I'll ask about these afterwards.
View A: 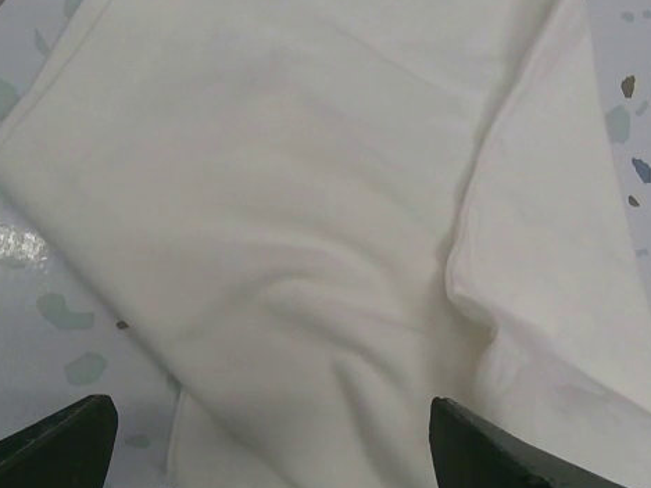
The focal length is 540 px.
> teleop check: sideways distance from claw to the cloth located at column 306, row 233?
Right 0.011 m.
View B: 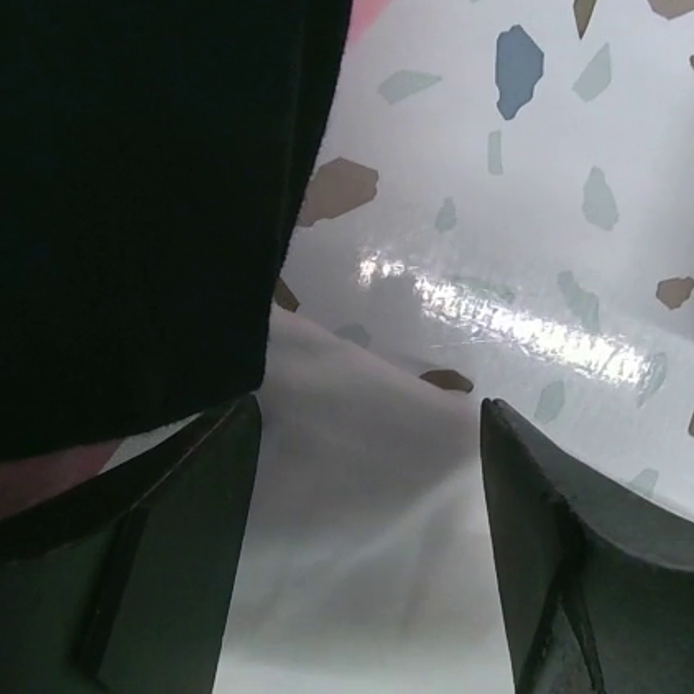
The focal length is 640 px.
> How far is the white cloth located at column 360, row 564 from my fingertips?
Roughly 0.044 m.
